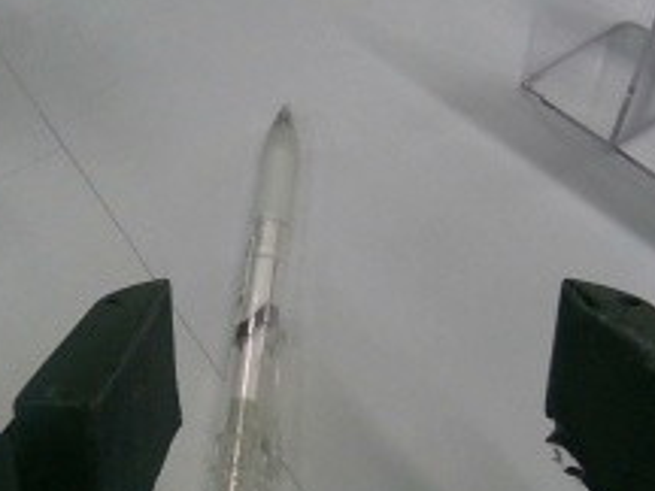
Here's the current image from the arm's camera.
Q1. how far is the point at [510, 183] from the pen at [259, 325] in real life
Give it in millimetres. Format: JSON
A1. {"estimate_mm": 91}

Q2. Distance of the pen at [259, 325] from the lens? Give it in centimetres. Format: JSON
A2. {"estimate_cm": 18.5}

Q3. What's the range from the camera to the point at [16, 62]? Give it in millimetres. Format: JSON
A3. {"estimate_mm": 272}

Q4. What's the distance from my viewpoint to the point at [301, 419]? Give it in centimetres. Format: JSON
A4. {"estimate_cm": 16.7}

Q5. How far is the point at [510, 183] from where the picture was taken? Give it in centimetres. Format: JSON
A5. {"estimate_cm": 21.1}

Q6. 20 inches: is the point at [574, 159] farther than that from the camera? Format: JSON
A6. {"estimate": false}

